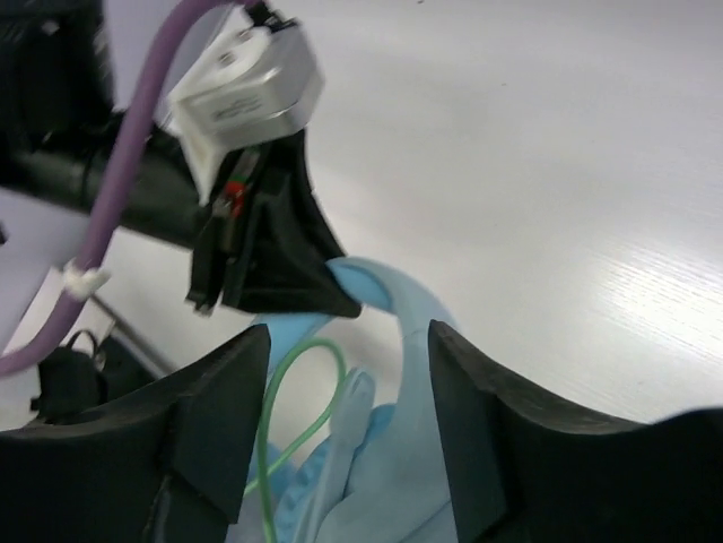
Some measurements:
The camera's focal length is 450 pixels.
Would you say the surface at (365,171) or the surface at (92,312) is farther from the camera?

surface at (92,312)

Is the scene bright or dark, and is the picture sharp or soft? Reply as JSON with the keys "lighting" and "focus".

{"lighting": "bright", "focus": "soft"}

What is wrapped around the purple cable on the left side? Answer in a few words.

a small white tie

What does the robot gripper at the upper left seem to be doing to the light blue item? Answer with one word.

Grasping

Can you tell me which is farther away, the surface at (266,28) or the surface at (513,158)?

surface at (513,158)

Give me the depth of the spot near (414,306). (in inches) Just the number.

7.8

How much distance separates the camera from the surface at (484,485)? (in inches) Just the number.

3.2

